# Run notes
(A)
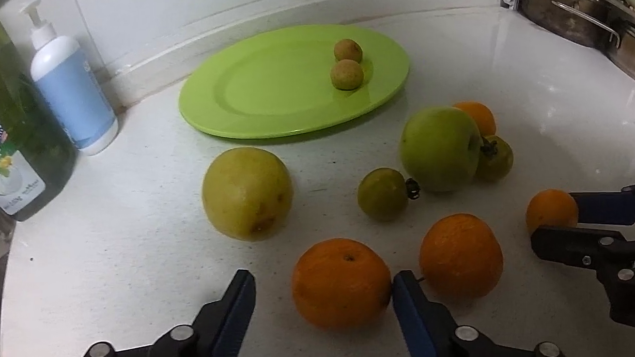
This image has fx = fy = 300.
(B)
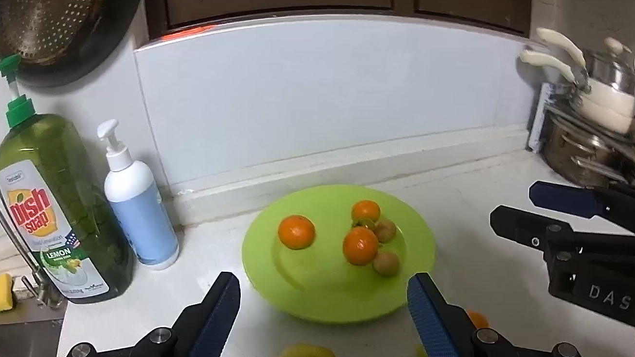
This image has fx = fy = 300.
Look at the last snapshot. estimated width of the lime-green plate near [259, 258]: 21 cm
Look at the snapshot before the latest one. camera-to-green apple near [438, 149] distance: 14 cm
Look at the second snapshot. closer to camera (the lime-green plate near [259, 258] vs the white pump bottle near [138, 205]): the white pump bottle
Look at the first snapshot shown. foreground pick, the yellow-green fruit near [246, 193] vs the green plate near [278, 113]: the yellow-green fruit
